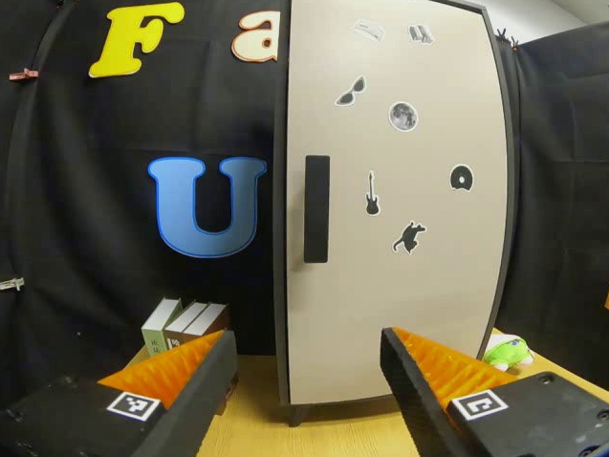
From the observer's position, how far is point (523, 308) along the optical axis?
44.91 inches

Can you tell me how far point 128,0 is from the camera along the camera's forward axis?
2.012 ft

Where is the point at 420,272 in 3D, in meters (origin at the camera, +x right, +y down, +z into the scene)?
(0.179, 0.083, 0.451)

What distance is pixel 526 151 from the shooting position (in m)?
1.011

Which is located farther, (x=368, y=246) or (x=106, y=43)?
(x=106, y=43)

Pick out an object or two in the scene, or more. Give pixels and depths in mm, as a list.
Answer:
- green plush toy [508,351]: 616 mm

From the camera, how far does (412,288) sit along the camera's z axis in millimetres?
456

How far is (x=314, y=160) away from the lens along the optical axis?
376 millimetres

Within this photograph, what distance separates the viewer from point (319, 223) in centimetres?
38.6

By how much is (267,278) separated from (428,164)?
2.013 ft

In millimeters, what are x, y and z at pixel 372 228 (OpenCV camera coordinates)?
(96, 0, 425)

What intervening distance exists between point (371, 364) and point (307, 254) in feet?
0.915

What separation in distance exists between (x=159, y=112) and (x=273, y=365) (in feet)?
2.857

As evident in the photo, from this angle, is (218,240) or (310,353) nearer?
(310,353)

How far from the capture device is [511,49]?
944 mm

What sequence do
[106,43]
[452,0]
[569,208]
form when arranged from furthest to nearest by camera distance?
[569,208]
[106,43]
[452,0]

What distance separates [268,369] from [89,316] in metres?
0.581

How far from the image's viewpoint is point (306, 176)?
37.8 centimetres
